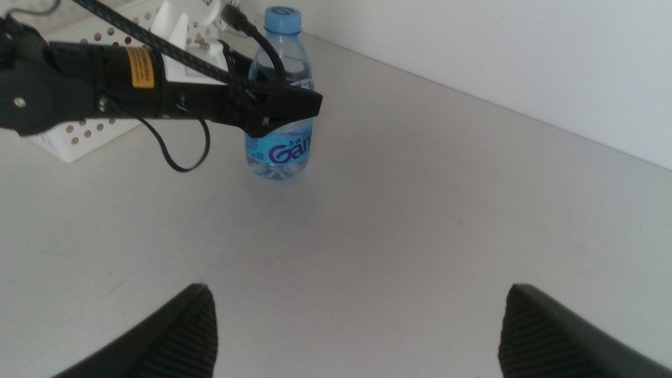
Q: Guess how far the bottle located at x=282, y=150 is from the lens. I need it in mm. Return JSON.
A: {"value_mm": 469}
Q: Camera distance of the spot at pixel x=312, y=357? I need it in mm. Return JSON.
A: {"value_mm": 362}
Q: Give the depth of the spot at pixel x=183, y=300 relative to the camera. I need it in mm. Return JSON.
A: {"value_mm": 103}
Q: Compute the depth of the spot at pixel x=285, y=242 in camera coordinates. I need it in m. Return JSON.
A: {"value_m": 0.447}
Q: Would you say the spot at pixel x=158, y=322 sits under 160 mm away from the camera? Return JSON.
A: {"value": true}
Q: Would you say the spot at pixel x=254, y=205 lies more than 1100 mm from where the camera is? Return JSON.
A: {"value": false}
